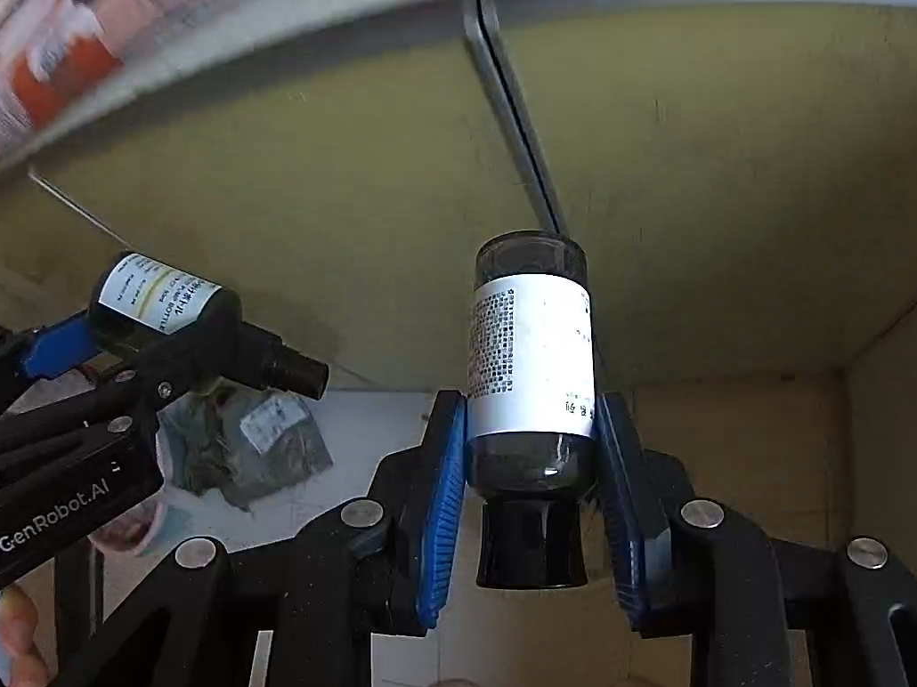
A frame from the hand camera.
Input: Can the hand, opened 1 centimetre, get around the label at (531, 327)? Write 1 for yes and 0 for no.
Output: 0
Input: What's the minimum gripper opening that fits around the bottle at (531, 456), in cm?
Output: 2.6
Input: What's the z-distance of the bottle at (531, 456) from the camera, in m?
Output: 0.101
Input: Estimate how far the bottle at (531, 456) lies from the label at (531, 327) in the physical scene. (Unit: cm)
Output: 2.7
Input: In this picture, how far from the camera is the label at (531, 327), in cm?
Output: 11.5
